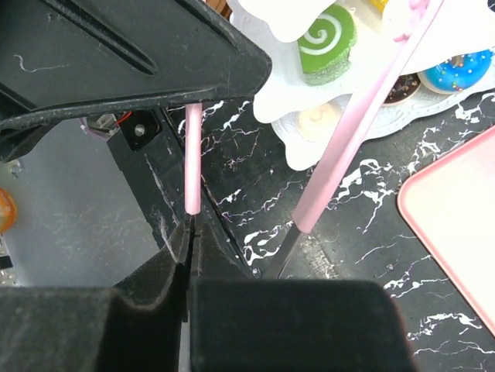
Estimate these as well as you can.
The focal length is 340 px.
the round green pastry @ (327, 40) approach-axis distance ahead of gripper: 0.18 meters
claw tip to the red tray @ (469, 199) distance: 0.36 meters
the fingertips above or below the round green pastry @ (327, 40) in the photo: below
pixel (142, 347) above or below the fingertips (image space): below
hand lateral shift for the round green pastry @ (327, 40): 0.11 meters right
